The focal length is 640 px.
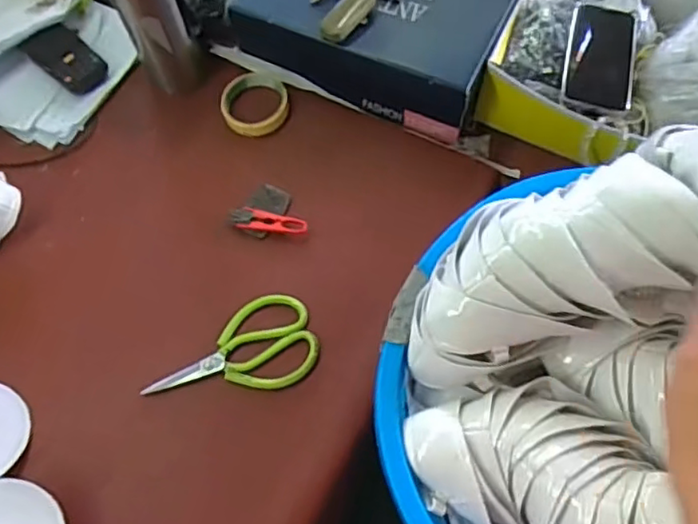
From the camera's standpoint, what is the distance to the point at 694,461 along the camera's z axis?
1.251 ft

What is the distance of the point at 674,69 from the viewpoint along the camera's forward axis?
703 mm

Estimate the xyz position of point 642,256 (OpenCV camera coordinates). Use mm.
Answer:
(233, -5, 505)

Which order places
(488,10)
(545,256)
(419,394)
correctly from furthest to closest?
(488,10), (419,394), (545,256)

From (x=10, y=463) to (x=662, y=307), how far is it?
2.124ft

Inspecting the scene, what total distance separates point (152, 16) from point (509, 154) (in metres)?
0.452

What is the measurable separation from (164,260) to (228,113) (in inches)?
7.90

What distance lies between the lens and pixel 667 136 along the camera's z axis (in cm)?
57.2

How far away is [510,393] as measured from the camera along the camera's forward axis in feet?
1.845

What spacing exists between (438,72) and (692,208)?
1.036 feet

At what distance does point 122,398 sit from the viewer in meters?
0.677

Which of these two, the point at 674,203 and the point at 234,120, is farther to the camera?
the point at 234,120

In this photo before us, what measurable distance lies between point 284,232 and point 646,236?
14.94 inches

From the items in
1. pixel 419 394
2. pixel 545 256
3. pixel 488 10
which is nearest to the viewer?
pixel 545 256

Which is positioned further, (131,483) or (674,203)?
(131,483)

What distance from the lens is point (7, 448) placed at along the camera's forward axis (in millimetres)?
648

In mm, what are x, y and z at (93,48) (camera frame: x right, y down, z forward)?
(-321, -268, 799)

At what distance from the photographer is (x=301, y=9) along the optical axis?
74.5cm

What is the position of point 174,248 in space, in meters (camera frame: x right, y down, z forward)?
(-0.205, -0.016, 0.749)

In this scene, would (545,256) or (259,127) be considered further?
(259,127)

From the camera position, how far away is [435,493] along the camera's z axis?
0.544 meters

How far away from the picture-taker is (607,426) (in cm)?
55.5

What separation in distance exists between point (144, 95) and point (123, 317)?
0.962 feet
